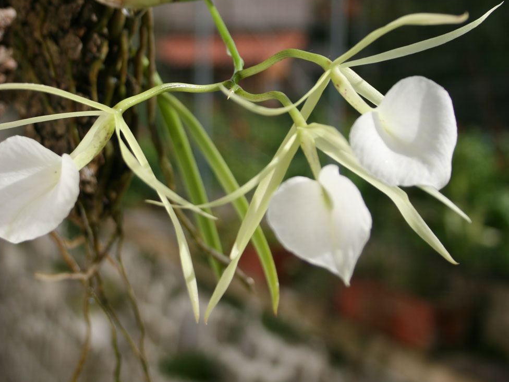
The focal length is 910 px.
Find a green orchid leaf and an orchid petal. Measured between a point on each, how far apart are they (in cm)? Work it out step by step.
Green orchid leaf: at (229, 188), depth ~ 32.8 cm
Orchid petal: at (394, 193), depth ~ 24.2 cm
Difference across the image ~ 4.3 cm
Depth difference = 32.8 - 24.2 = 8.6 cm
Straight-line distance = sqrt(difference across the image**2 + depth difference**2) = sqrt(4.3**2 + 8.6**2) = 9.6 cm
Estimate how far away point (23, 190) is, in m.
0.234
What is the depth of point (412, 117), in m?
0.220
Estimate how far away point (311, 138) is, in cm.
23.9
